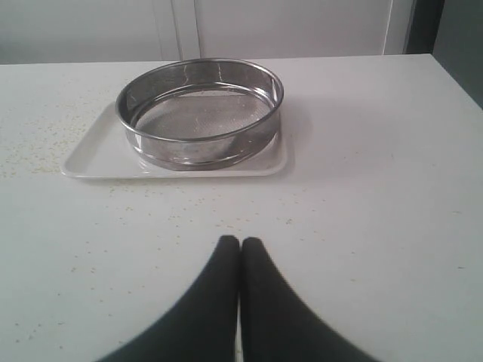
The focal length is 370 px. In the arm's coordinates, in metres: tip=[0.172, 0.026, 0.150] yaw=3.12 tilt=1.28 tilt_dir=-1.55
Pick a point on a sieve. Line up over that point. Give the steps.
Sieve: pixel (198, 144)
Going straight down, the gripper lands: below the image
Gap right in the image ≈ -0.053 m
Gap up in the image ≈ 0.239 m
Image right, in the arm's axes = (cos(yaw), sin(yaw)) = (cos(3.12), sin(3.12)) = (-1.000, 0.022)
Image up, in the arm's axes = (-sin(yaw), cos(yaw)) = (-0.022, -1.000)
Move = gap right × image right + gap up × image up = -0.053 × (-1.000, 0.022) + 0.239 × (-0.022, -1.000) = (0.048, -0.240) m
New position = tip + move = (0.172, 0.026) + (0.048, -0.240) = (0.220, -0.214) m
Length of the move = √(0.048² + (-0.240)²) = 0.245 m
Already lined up (within 0.02 m)? 0.245 ≥ 0.02, so no
